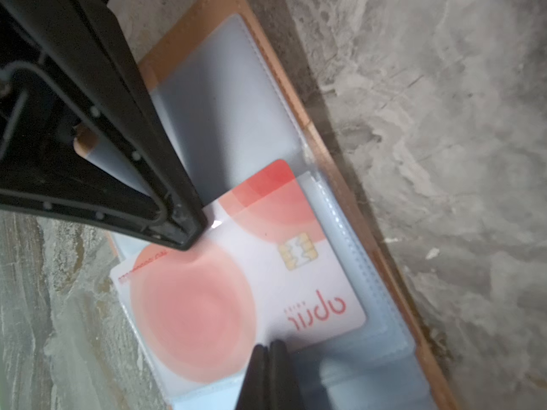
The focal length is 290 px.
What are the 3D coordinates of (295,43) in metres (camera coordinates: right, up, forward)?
(0.008, 0.057, 0.106)

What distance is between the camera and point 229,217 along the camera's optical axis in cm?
9.7

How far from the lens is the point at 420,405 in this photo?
0.260 ft

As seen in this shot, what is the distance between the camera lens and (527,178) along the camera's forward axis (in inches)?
3.05

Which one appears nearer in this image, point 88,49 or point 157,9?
point 88,49

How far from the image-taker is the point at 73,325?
0.154m

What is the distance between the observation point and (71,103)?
73 millimetres

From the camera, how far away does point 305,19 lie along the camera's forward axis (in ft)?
0.345

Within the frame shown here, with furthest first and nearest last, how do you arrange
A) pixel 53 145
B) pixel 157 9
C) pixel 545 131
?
pixel 157 9, pixel 53 145, pixel 545 131

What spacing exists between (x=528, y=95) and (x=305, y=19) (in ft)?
0.241

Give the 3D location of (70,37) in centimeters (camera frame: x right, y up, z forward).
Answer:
(-5.3, 4.1, 7.2)

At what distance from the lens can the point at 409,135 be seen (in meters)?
0.090

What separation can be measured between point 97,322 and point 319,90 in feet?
0.491

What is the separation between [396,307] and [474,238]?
2.8 centimetres

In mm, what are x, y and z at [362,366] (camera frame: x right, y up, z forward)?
(25, -43, 84)

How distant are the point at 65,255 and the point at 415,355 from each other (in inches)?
6.98

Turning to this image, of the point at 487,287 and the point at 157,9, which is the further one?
the point at 157,9

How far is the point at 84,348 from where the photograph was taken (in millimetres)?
150

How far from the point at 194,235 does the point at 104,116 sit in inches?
1.74

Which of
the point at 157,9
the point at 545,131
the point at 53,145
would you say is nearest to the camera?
the point at 545,131

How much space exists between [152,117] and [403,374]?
104mm

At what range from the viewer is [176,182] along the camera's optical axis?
9.1cm

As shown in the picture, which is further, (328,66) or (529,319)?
(328,66)
